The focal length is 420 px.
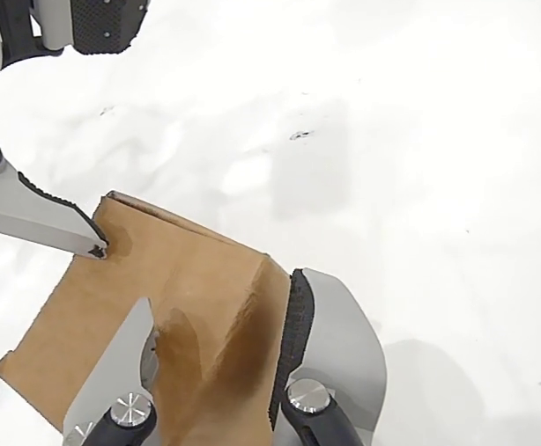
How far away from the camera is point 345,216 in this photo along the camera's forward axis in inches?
8.05

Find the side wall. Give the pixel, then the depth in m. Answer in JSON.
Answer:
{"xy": [223, 306], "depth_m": 0.112}

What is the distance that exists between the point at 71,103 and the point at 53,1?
196mm

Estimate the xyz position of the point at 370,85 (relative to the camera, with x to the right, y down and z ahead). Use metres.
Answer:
(0.048, -0.069, 0.233)

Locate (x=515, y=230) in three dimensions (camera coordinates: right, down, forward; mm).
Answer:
(93, 3, 171)

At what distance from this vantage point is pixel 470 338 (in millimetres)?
159

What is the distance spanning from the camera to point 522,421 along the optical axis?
5.49 inches

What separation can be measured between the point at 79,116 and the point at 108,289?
0.863 ft

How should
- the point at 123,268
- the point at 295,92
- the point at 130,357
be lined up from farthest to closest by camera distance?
the point at 295,92, the point at 123,268, the point at 130,357

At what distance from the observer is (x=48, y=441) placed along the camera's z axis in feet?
0.71

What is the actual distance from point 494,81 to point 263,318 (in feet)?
0.53

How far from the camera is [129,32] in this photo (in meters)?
0.21

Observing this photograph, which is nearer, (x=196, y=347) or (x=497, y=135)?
(x=196, y=347)

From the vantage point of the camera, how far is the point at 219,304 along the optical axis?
0.371ft

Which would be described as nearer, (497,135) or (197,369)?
(197,369)

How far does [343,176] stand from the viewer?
21.5cm

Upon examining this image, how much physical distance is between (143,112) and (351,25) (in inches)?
5.86

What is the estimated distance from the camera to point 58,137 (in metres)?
0.35
